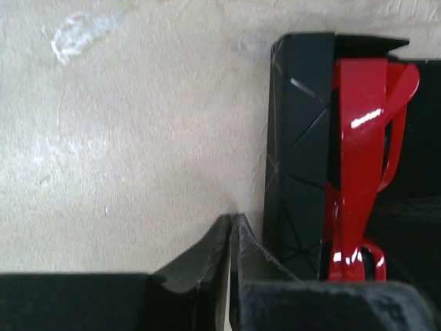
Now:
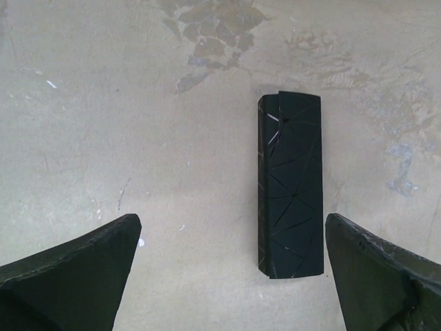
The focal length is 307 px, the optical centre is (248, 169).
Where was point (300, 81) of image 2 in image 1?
[329, 16]
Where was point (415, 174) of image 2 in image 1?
out of view
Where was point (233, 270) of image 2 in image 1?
out of view
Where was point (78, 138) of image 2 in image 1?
out of view
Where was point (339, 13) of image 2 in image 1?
out of view
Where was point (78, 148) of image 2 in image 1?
out of view
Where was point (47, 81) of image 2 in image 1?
out of view
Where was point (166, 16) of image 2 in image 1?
out of view
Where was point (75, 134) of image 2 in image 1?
out of view
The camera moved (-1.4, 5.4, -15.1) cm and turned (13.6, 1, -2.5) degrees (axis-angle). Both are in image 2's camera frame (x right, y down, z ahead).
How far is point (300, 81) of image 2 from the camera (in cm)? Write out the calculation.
Match in image 1: (329, 16)
Lens distortion: small
With the camera's turn undone = (329, 16) rotated by (-13.6, -1, 2.5) degrees = (322, 102)
Parallax in x = 322 − 300 = 22 px
Pixels from centre = 322 − 248 = 74 px
Depth = (focal length × move right − pixels from centre × move ahead) ÷ parallax = (307 × (-1.4) − 74 × (-15.1)) ÷ 22 = (-429.8 − (-1117.4)) ÷ 22 = 687.6 ÷ 22 = 31.3 cm
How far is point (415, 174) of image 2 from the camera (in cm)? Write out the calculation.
Match in image 1: out of view, so can't triangulate
Depth ≈ 33.2 cm
